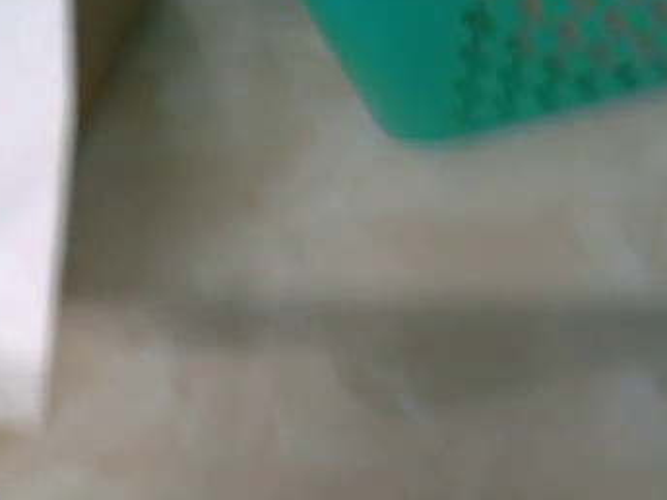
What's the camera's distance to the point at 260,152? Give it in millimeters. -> 218 mm
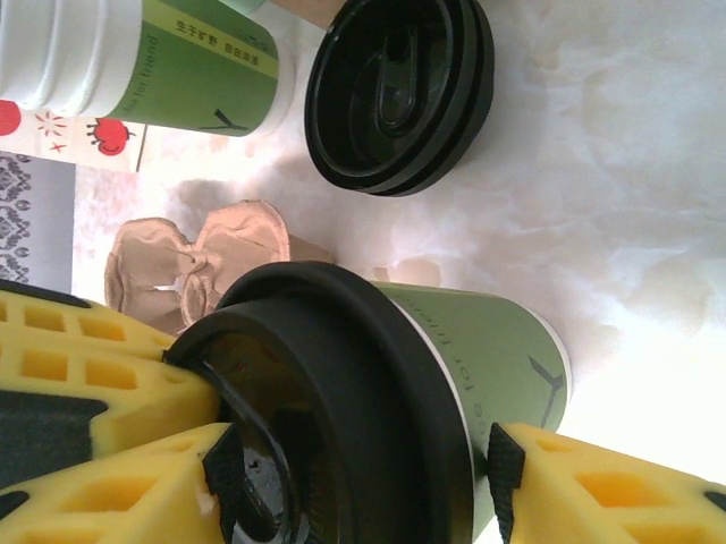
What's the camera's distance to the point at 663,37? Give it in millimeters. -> 144 mm
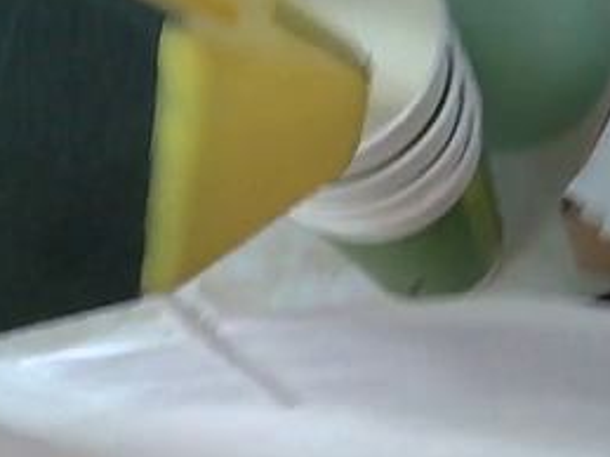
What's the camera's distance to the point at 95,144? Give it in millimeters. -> 105 mm
